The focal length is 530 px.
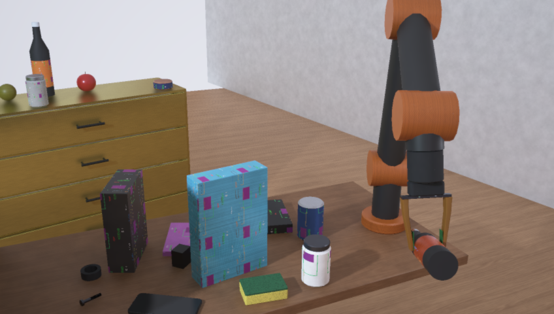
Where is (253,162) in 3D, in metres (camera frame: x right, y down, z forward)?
(-0.059, 0.014, 1.328)

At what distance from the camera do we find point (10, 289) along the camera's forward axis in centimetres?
128.1

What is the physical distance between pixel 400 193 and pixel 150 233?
2.418 feet

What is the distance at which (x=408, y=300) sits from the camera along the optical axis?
2.284m

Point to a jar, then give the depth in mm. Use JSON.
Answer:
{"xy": [315, 260], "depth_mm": 1271}

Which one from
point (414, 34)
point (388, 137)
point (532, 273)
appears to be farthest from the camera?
point (532, 273)

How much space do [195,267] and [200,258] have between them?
5.3 cm

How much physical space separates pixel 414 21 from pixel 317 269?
2.048 ft

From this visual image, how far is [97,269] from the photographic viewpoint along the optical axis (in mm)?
1331

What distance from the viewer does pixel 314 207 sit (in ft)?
4.845

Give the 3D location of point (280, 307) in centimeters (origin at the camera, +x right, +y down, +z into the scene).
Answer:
(0.8, 34.4, 122.7)

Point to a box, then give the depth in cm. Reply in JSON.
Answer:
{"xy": [227, 222], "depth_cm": 127.8}

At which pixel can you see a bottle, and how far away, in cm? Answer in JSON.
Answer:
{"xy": [434, 256], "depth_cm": 104.2}

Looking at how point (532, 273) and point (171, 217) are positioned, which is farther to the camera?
point (532, 273)

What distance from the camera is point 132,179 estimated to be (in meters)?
1.361

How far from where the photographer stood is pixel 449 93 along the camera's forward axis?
109.8 centimetres

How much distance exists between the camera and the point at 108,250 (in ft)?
4.369

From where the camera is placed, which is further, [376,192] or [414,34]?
[376,192]

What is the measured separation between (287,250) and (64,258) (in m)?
0.594

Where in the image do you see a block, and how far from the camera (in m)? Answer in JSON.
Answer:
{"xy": [181, 256], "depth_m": 1.362}

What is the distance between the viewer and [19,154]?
6.760ft
